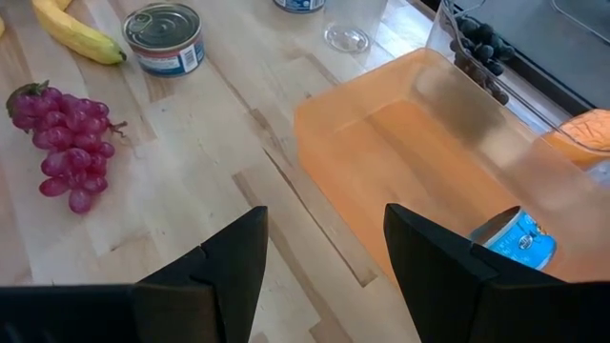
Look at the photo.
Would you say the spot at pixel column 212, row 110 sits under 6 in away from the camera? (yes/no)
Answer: No
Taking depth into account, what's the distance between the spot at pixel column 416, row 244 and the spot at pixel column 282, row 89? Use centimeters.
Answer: 31.6 cm
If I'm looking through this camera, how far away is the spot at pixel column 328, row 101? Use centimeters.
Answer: 30.4 cm
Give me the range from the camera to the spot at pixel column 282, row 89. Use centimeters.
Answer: 37.4 cm
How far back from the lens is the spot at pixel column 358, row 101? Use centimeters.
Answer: 33.6 cm
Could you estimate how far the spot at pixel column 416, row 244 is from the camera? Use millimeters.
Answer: 86 mm
